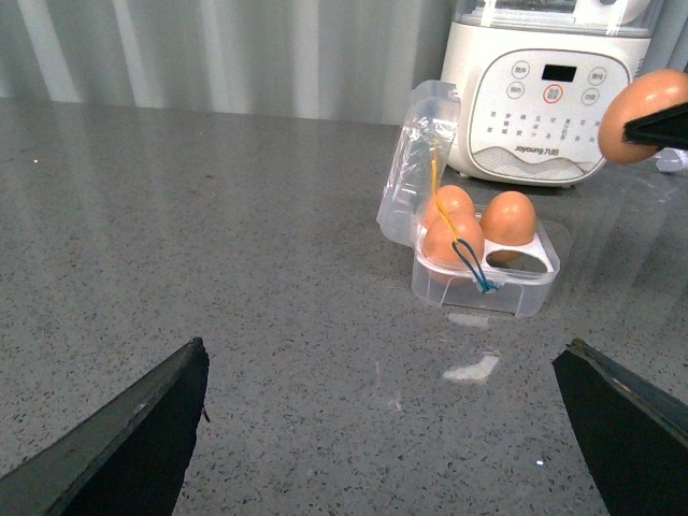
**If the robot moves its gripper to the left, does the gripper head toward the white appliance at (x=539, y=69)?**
nope

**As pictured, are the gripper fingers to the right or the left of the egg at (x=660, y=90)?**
left

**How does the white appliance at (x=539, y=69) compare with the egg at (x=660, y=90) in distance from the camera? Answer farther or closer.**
farther

